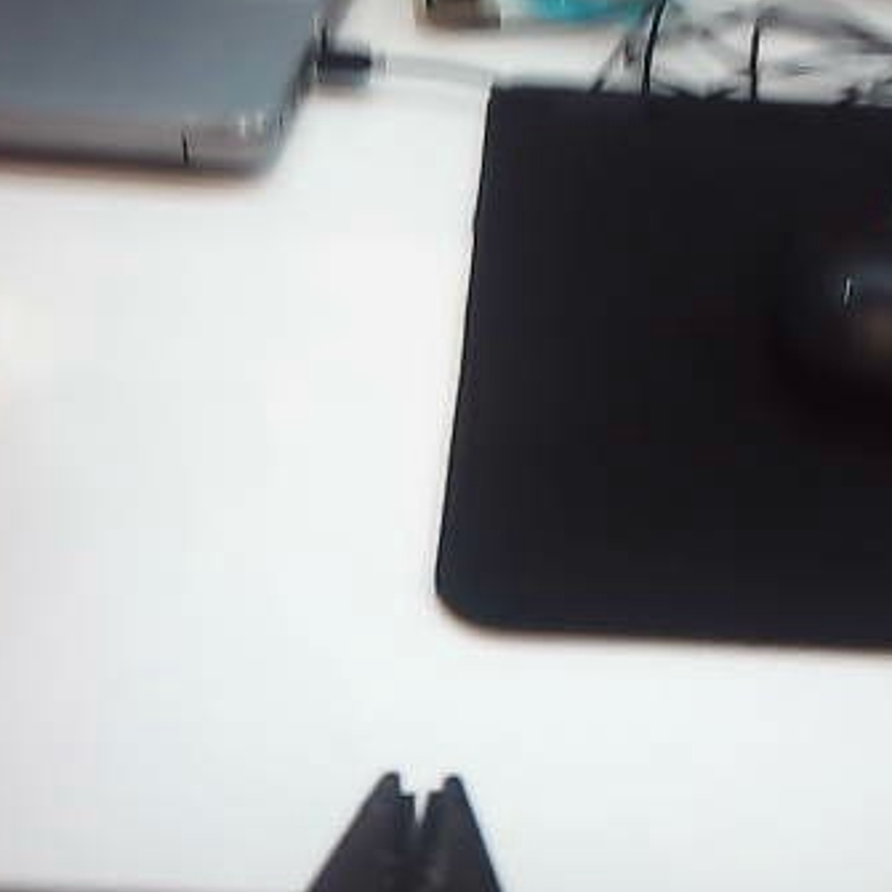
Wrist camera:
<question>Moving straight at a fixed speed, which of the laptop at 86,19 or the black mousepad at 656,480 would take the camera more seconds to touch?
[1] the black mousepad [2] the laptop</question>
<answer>[2] the laptop</answer>
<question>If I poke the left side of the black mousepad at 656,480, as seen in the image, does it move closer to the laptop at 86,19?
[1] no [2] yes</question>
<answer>[1] no</answer>
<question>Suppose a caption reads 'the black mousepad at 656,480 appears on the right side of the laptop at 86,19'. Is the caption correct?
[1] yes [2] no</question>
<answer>[1] yes</answer>
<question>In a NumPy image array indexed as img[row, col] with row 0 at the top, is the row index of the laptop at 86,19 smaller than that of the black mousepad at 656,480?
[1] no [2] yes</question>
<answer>[2] yes</answer>
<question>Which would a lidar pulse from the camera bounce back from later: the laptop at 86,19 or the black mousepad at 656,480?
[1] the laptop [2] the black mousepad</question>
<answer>[1] the laptop</answer>
